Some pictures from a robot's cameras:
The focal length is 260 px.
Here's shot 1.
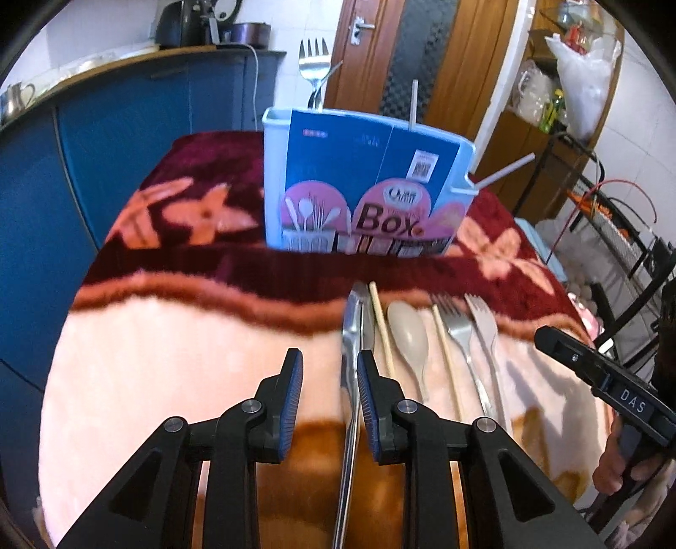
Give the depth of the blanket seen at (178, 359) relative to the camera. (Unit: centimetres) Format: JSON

{"answer_cm": 14.2}

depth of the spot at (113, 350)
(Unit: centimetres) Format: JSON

{"answer_cm": 13.2}

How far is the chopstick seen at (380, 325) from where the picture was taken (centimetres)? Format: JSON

{"answer_cm": 17.9}

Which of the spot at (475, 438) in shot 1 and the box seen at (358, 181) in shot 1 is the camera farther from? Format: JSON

{"answer": "box seen at (358, 181) in shot 1"}

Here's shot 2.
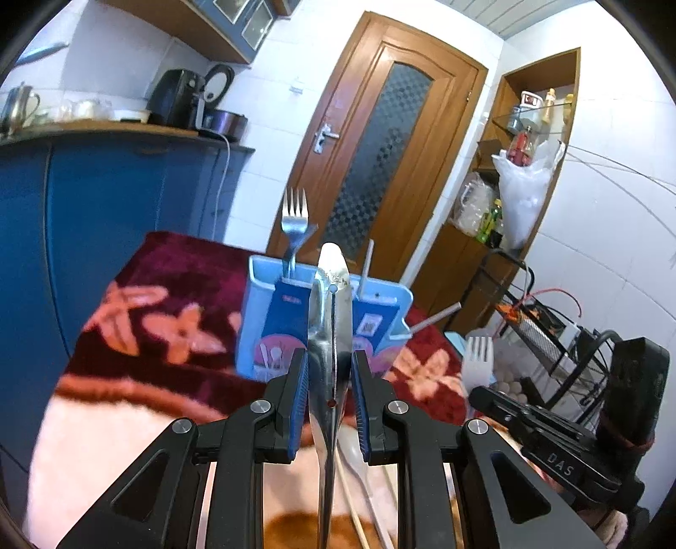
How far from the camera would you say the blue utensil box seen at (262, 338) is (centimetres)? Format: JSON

{"answer_cm": 22.6}

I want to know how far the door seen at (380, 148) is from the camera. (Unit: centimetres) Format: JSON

{"answer_cm": 131.7}

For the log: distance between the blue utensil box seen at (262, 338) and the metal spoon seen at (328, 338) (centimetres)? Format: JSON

{"answer_cm": 12.4}

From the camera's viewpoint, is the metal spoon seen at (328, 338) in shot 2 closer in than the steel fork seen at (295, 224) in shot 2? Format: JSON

{"answer": true}

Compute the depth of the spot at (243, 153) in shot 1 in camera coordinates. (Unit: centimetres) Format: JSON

{"answer_cm": 33.7}

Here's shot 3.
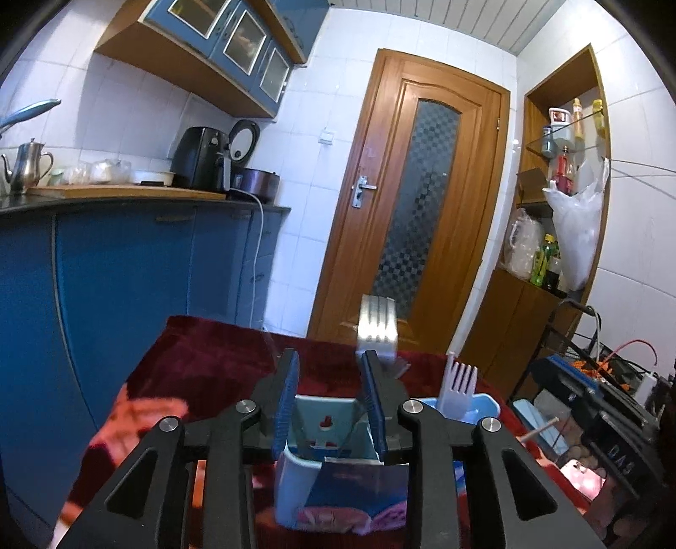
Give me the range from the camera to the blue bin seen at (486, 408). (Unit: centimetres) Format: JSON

{"answer_cm": 20.1}

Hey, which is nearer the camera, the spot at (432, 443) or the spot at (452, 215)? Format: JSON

{"answer": "spot at (432, 443)"}

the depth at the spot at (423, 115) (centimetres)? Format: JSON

{"answer_cm": 116.1}

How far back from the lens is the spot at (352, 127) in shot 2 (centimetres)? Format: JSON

{"answer_cm": 125.6}

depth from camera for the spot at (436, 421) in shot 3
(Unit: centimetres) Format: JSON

{"answer_cm": 6.9}

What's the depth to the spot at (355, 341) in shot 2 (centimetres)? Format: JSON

{"answer_cm": 25.1}

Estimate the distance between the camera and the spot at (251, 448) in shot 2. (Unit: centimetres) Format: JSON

{"answer_cm": 6.0}

